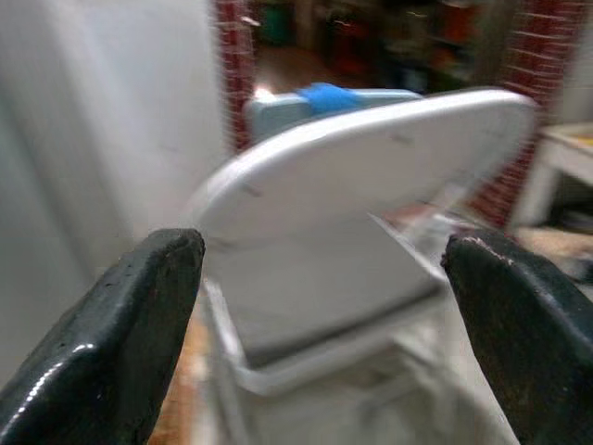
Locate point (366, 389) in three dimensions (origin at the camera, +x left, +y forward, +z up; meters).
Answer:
(-0.155, 0.829, -0.384)

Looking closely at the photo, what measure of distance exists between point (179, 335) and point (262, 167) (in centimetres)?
18.7

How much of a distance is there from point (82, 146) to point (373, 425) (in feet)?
2.85

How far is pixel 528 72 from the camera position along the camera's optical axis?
1182 mm

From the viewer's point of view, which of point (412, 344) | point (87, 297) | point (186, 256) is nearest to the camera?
point (87, 297)

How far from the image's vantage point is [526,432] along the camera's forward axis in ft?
0.23

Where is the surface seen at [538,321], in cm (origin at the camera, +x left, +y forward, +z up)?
(-4.2, 6.4, -1.8)

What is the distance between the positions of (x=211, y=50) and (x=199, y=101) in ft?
0.40

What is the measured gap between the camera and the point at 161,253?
7.6cm

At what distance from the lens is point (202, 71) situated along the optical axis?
2.884ft

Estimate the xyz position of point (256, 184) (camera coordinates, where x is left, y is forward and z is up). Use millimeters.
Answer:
(30, 275, 25)

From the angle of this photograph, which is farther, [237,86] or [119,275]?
[237,86]

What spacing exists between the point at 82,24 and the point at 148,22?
0.458 feet

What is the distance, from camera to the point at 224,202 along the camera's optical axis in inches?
11.05

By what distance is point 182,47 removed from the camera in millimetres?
845

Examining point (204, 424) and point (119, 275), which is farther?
point (204, 424)

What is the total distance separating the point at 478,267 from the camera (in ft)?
0.28

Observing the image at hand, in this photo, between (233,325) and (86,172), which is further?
(86,172)

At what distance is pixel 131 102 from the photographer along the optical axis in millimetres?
879

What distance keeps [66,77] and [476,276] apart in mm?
899

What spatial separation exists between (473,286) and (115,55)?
94.5 cm

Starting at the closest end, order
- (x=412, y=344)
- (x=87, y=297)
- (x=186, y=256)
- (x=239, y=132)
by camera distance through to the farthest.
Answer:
(x=87, y=297), (x=186, y=256), (x=412, y=344), (x=239, y=132)

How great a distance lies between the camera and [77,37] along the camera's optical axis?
31.56 inches
